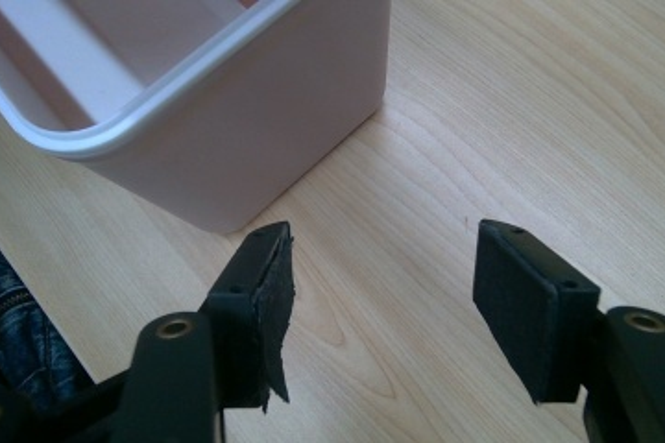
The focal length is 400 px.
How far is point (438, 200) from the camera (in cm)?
24.0
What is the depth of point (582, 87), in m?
0.252
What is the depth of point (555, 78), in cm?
25.5
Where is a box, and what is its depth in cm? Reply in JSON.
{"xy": [196, 96], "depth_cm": 12.7}
